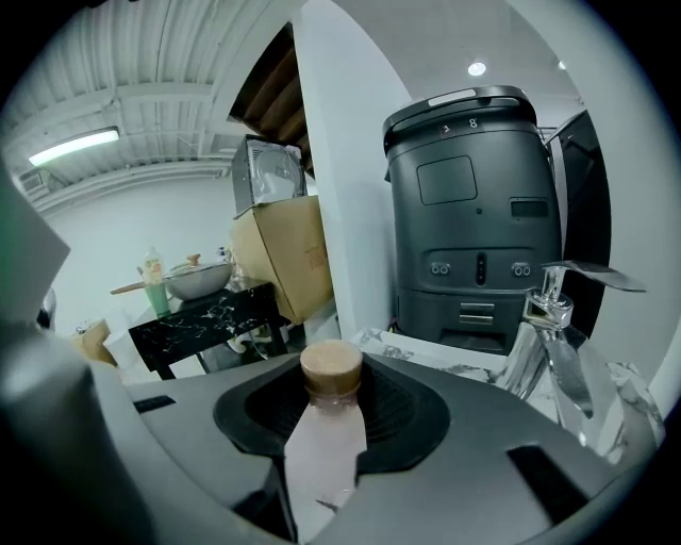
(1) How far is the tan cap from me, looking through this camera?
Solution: 8.0 cm.
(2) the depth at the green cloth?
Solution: Not in the image.
